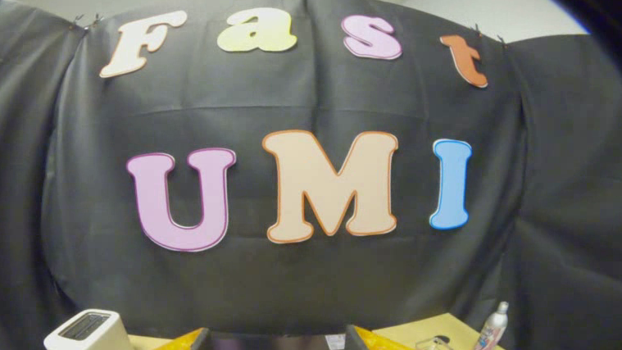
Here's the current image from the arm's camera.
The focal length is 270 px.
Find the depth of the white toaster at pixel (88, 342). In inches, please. 10.8 in
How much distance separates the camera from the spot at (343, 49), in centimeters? 74.3 cm
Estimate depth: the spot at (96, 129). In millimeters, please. 599 mm
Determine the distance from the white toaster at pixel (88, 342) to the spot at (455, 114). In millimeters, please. 1207 mm
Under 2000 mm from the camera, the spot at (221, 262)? Yes
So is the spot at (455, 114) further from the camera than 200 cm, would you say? No
